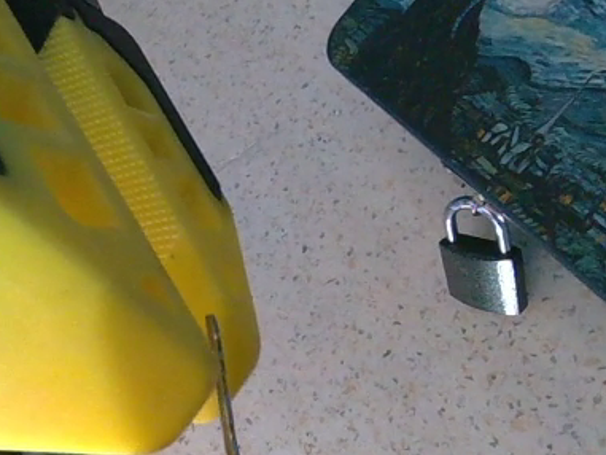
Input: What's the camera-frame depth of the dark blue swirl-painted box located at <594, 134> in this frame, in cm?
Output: 19
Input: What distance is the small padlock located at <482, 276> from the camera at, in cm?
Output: 24
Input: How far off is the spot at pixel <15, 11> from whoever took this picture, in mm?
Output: 100
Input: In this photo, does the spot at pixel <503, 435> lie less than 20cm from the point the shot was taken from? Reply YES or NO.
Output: NO
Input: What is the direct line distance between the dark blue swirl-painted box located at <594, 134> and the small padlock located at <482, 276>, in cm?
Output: 7
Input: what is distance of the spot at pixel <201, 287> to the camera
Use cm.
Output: 9
